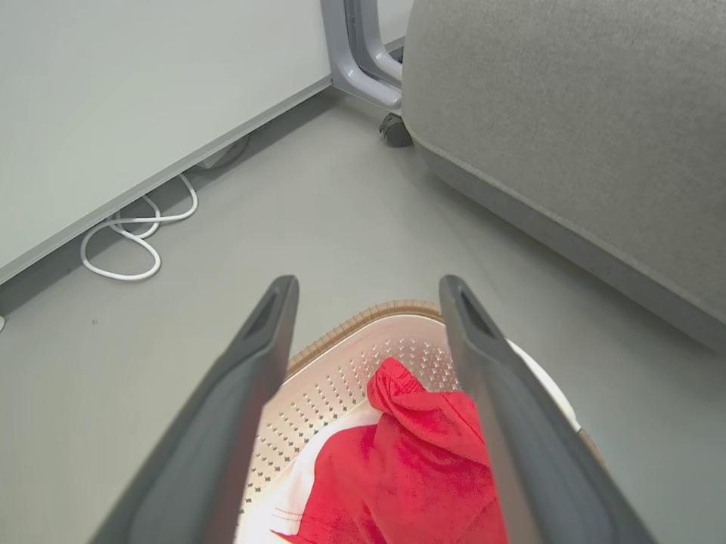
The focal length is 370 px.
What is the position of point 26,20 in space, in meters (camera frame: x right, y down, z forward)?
(-0.346, -0.258, 0.361)

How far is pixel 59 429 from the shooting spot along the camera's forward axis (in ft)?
1.462

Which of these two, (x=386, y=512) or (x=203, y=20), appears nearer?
(x=386, y=512)

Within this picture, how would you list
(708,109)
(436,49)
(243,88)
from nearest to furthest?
1. (708,109)
2. (436,49)
3. (243,88)

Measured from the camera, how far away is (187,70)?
50.2 centimetres

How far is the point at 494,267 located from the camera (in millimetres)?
512

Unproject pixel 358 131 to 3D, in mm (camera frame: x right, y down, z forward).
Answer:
(-8, -273, 701)

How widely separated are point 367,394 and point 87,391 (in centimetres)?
36.3

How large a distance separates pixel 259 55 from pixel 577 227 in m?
0.515

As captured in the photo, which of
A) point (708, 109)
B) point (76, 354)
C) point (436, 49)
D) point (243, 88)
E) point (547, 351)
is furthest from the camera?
point (243, 88)

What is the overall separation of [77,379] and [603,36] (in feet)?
2.203

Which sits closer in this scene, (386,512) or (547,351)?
(386,512)

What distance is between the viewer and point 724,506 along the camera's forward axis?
32.8 cm

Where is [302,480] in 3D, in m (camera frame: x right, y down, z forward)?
(-0.060, 0.209, 0.376)

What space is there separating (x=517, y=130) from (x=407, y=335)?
23.5cm

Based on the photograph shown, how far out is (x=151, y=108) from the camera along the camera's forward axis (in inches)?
19.66

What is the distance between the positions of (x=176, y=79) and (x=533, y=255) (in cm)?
55.4

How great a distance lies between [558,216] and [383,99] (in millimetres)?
396

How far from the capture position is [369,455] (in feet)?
1.049

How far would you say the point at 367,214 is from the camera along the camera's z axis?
0.586 meters

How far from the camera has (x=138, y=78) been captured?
1.531 feet

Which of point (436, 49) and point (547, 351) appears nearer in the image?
point (436, 49)

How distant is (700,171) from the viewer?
0.259 metres
